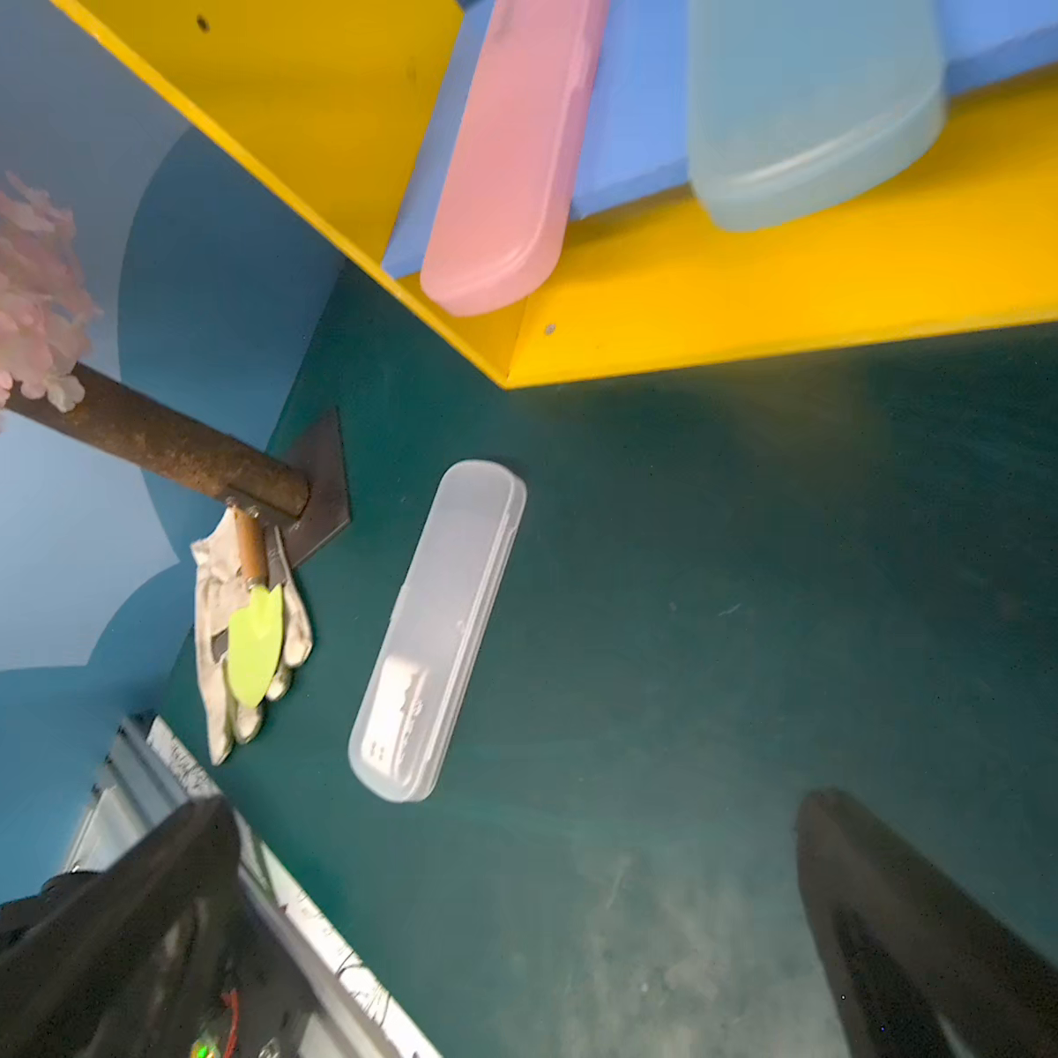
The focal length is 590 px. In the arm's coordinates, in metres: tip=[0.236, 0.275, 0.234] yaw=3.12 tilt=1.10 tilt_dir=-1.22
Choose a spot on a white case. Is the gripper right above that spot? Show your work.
White case: at (431, 634)
Going straight down, the gripper lands at: (817, 854)
Offset right in the picture ≈ -0.214 m
Offset up in the picture ≈ 0.123 m
Picture right, in the arm's axes = (cos(yaw), sin(yaw)) = (cos(3.12), sin(3.12)) = (-1.000, 0.022)
Picture up, in the arm's axes = (-sin(yaw), cos(yaw)) = (-0.022, -1.000)
Move = offset right * picture right + offset up * picture up = -0.214 * (-1.000, 0.022) + 0.123 * (-0.022, -1.000) = (0.211, -0.128) m
Goal = tip + move = (0.236, 0.275) + (0.211, -0.128) = (0.447, 0.147) m
Length of the move = sqrt(0.211^2 + (-0.128)^2) = 0.247 m
Lined up (within 0.02 m)? 0.247 >= 0.02, so no
